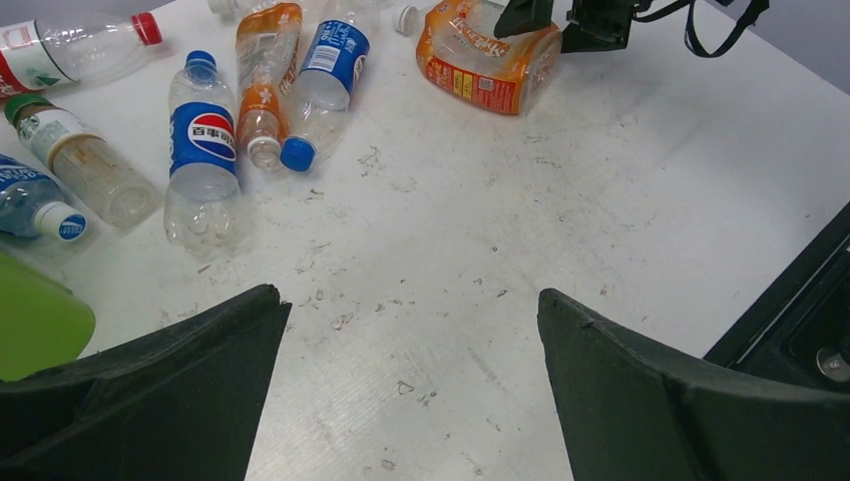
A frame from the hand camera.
Sideways bump of the blue bottle at column 36, row 214 with the gripper: trailing edge is left or right, camera view? Format: JSON
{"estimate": "right"}
Scanning the photo from top to bottom, which of the blue bottle at column 36, row 214 or the green bottle at column 45, row 318 would you reach last? Format: JSON
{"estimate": "the green bottle"}
If a pointer landed on the blue bottle at column 36, row 214 when it was meant for the blue cap at column 299, row 152, which direction would correct it, right or left? Format: JSON
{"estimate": "right"}
If you cut the photo vertically between the blue cap at column 299, row 152 and the green bottle at column 45, row 318, would the green bottle at column 45, row 318 be on the right-hand piece? Format: JSON
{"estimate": "no"}
